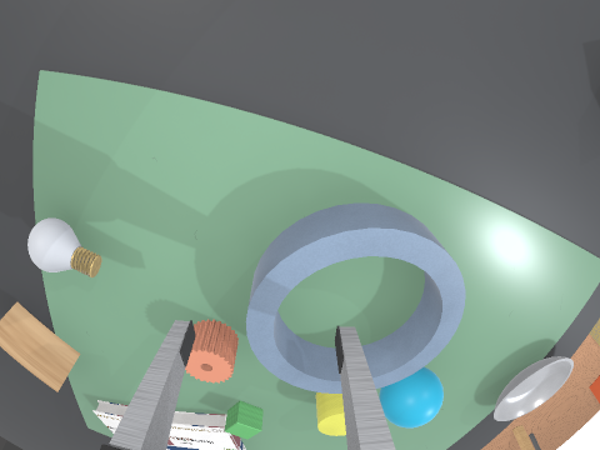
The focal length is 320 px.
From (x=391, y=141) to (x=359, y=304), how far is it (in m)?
0.081

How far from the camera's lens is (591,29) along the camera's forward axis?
3.61 inches

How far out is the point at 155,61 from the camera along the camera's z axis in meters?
0.104

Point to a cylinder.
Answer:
(330, 414)

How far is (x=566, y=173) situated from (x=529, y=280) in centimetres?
6.8

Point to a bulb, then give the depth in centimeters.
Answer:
[60,249], 11.5 centimeters

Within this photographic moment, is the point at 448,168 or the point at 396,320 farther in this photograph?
the point at 396,320

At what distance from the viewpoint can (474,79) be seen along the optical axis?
0.109 meters

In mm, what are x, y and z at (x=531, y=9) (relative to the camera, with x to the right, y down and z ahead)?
(107, -98, 92)

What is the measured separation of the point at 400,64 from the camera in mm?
108

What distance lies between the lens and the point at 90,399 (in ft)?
0.664

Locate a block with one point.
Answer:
[244, 420]

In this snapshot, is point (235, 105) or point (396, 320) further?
point (396, 320)

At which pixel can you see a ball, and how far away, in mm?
(413, 399), 147 mm

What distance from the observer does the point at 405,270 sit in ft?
0.481

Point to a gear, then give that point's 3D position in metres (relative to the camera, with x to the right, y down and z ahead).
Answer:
(213, 351), at (-0.041, 0.060, 0.138)

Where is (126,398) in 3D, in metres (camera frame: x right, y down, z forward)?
(-0.135, 0.136, 0.196)

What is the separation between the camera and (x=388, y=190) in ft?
0.422

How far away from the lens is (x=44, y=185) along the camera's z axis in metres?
0.122

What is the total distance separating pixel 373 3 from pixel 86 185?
0.146 meters

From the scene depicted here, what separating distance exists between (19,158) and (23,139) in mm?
11
